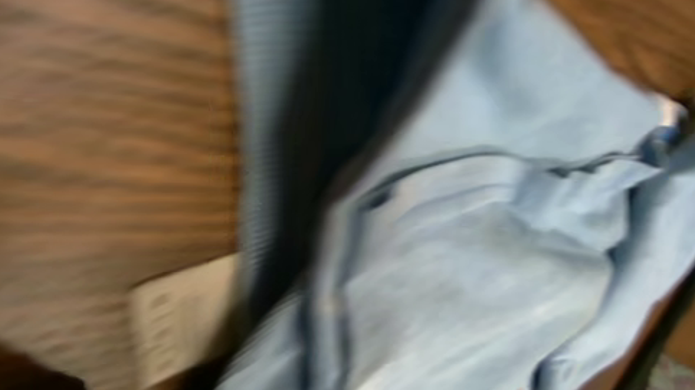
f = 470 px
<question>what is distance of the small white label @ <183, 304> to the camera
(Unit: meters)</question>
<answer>Roughly 0.098 meters.</answer>
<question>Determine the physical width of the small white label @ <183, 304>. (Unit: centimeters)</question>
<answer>Approximately 2.3 centimeters.</answer>
